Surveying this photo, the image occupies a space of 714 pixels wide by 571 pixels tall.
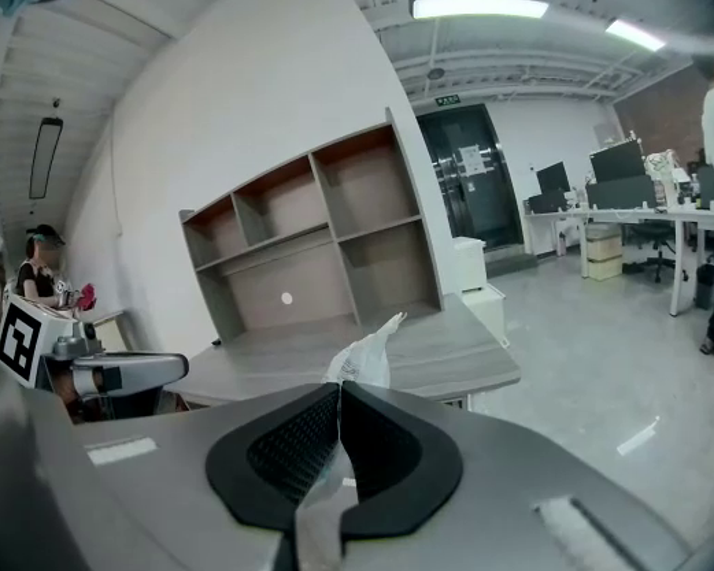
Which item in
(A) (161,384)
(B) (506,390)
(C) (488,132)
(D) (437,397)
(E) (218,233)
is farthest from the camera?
(C) (488,132)

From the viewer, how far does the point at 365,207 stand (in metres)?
0.656

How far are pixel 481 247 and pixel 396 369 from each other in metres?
0.914

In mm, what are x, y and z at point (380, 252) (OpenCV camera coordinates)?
(79, -111, 688)

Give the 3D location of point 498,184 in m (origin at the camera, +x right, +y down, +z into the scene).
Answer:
(2.149, -1.514, 2.621)

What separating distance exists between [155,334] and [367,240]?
5.330 ft

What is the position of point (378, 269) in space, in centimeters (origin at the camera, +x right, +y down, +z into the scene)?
(7.5, -5.6, 70.3)

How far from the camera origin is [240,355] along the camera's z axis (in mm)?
615

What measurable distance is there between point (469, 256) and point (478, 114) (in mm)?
3093

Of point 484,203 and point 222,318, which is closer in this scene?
point 222,318

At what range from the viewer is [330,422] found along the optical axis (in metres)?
0.096

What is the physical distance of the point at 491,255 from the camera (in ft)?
9.444

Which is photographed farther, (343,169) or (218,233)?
(218,233)

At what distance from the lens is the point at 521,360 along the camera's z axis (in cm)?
112.8

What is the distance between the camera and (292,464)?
0.068 meters

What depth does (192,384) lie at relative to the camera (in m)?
0.471

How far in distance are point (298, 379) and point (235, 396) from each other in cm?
15.5

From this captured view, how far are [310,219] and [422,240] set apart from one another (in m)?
0.389

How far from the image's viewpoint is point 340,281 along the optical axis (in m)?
0.740

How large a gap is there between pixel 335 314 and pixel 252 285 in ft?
1.231

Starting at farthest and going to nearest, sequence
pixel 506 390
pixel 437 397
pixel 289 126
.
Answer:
pixel 506 390, pixel 289 126, pixel 437 397

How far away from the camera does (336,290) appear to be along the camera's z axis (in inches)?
29.63

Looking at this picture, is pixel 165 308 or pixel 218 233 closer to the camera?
pixel 218 233
